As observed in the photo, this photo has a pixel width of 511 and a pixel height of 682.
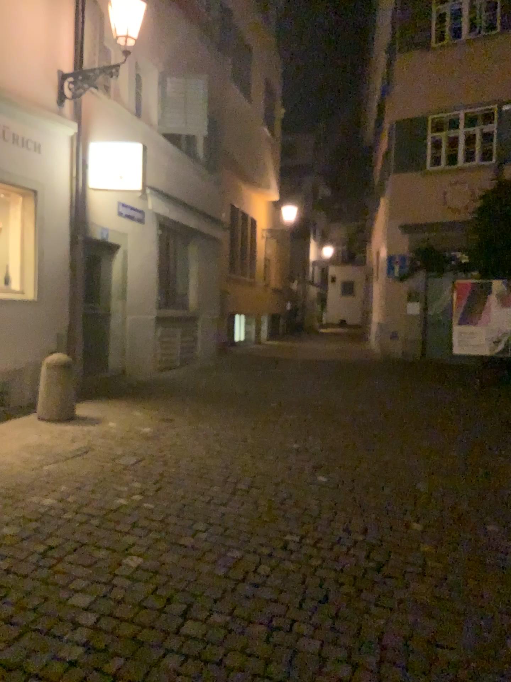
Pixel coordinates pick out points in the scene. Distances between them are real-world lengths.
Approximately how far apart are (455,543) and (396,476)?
4.02 feet

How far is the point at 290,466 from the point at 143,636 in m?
2.62

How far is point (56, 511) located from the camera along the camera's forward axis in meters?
3.65

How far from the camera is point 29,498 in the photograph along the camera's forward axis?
3.84 metres

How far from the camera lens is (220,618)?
2633 millimetres

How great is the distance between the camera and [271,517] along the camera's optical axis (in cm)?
383

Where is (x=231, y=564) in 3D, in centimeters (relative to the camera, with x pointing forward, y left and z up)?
(313, 12, -125)

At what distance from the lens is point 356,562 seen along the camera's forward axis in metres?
3.29

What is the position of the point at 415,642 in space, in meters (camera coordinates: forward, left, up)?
(2.59, -0.72, -1.38)

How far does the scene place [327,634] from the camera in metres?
2.58

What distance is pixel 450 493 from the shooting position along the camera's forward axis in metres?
4.61

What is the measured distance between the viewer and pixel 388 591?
300 cm

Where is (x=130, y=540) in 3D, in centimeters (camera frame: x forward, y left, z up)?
(332, 71, -119)

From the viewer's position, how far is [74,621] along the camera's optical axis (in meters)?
2.54
